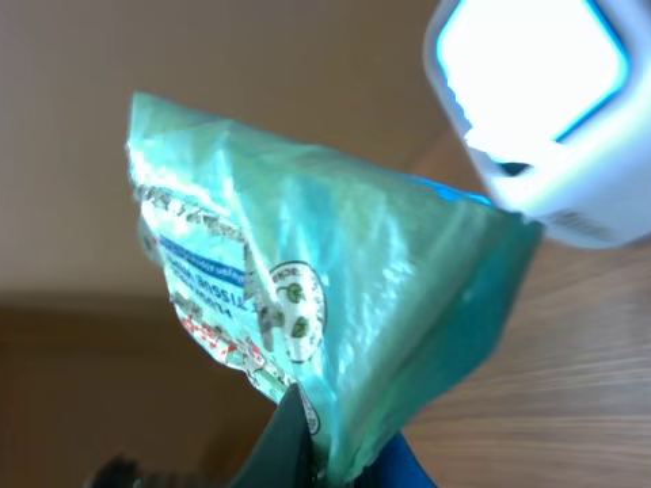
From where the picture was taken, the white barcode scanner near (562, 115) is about 17 cm away.
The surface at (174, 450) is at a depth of 89 cm.
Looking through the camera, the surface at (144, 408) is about 91 cm away.
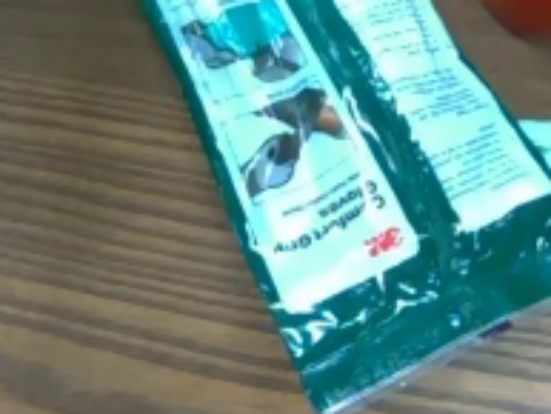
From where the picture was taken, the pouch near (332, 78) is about 40 cm away.
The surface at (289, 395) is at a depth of 39 cm.
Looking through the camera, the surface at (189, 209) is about 40 cm away.
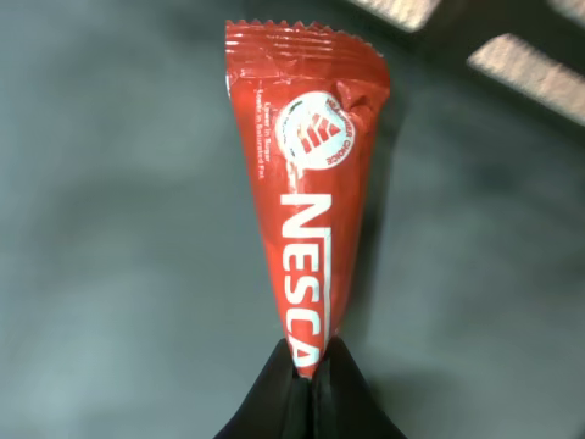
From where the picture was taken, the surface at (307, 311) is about 7 cm away.
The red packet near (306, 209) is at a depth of 7 cm.
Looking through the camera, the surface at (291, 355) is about 8 cm away.
